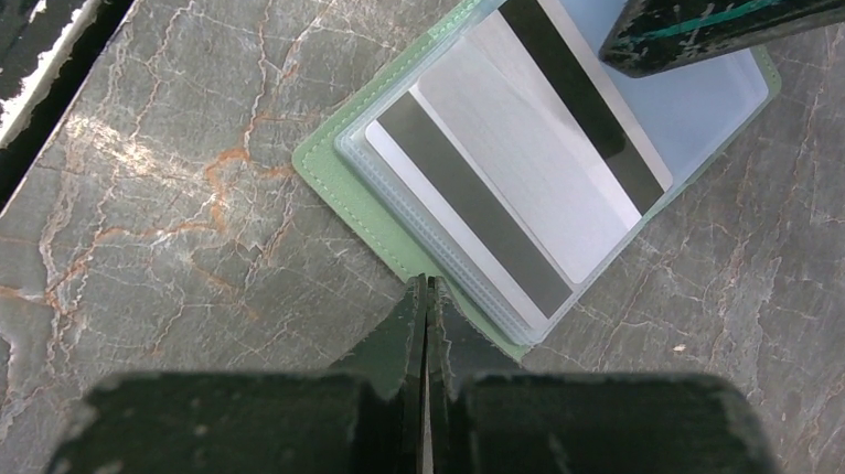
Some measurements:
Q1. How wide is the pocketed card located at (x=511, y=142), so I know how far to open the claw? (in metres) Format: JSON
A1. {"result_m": 0.081}

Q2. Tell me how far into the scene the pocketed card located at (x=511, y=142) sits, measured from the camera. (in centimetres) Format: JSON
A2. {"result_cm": 14.7}

